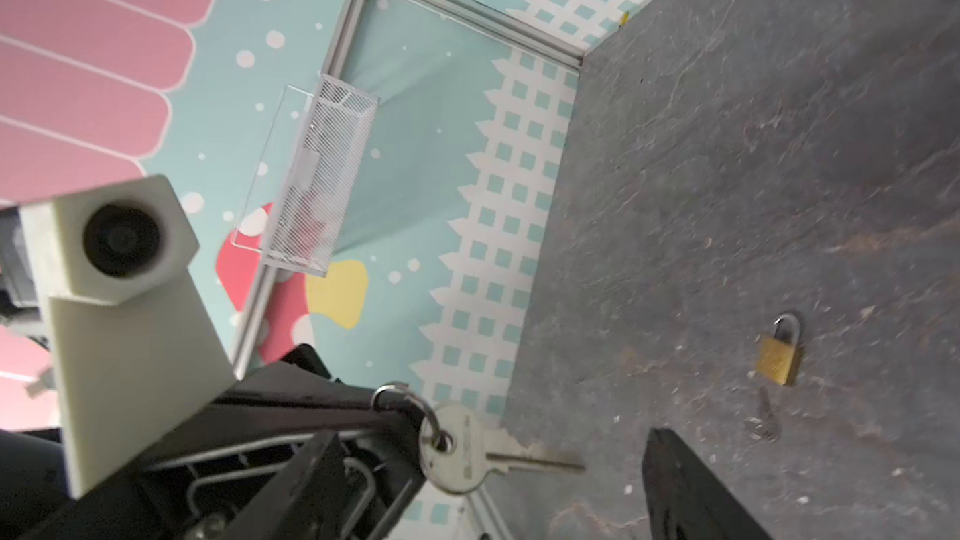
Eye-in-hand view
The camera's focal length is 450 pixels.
Q: Are you pointing at the key at (466, 452) closely enough that the miss is under 2 centimetres?
1) No
2) Yes
A: 2) Yes
